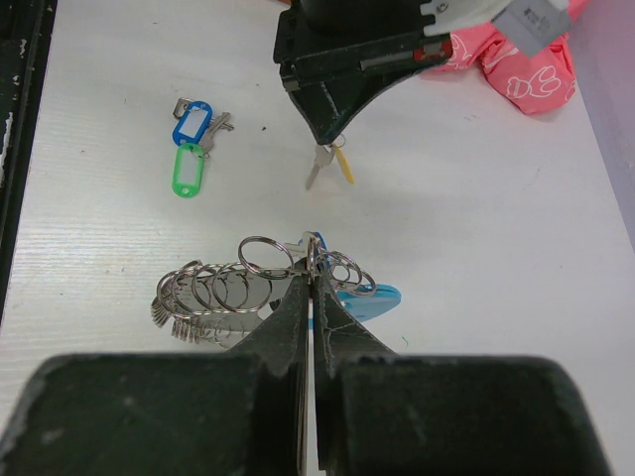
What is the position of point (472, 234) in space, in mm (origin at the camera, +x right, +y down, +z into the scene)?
(171, -5, 426)

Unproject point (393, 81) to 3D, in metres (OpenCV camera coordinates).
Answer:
(0.047, -0.097, 0.237)

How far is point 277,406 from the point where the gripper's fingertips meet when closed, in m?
0.10

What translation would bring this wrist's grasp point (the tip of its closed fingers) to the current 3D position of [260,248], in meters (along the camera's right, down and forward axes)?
(-0.046, -0.009, 0.180)

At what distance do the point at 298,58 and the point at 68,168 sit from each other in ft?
0.66

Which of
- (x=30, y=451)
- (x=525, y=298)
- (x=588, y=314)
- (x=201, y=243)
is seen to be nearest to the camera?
(x=30, y=451)

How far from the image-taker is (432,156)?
1.440 ft

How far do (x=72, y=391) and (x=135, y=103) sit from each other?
348 millimetres

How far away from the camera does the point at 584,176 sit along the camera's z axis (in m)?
0.54

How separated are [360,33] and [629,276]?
0.52 meters

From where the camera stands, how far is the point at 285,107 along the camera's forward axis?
15.13 inches

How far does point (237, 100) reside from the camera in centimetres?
36.6

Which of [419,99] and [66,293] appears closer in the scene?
[66,293]

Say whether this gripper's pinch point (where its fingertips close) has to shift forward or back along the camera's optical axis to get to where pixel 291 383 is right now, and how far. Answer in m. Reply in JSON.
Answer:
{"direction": "back", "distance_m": 0.105}

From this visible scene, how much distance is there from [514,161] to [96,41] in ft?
1.56

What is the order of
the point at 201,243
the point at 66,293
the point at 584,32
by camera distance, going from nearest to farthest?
the point at 66,293, the point at 201,243, the point at 584,32

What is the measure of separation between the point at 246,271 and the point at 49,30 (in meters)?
0.32

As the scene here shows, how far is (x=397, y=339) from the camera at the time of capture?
351 millimetres

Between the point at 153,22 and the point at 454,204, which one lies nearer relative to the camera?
the point at 153,22

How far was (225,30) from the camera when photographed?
1.268 ft

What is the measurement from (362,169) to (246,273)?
273 millimetres

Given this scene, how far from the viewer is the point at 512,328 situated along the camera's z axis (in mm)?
406

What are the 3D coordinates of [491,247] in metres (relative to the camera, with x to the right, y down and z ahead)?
(0.194, 0.009, 0.430)

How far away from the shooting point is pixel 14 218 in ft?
0.88

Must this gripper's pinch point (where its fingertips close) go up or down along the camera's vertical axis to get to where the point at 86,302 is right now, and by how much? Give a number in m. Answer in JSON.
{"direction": "down", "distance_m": 0.028}

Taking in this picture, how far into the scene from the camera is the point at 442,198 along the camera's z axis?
16.73 inches

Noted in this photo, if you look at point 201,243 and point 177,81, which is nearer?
point 201,243
